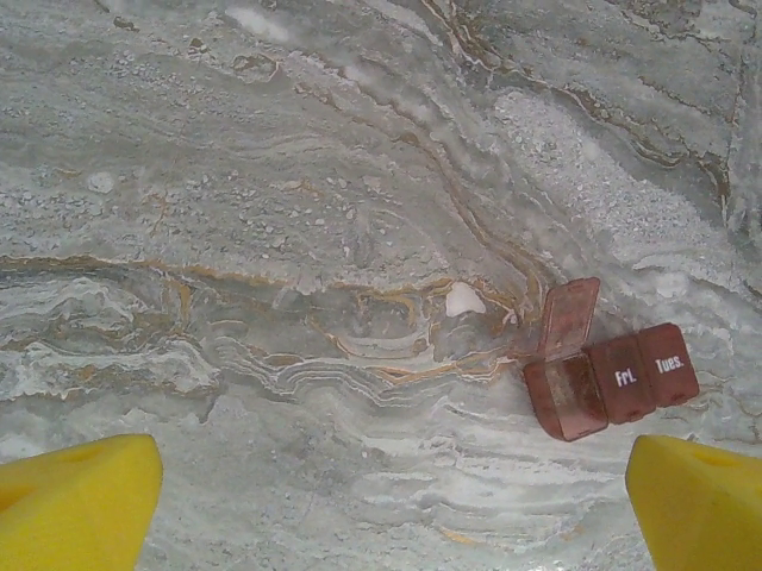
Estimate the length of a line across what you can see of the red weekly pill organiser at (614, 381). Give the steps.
Real span ≈ 8.6 cm
Opposite edges: (524, 377), (677, 326)
Apparent span = √((677 − 524)² + (377 − 326)²) = 161 px
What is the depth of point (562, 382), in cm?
22.2
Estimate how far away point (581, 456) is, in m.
0.240
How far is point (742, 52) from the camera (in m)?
0.327
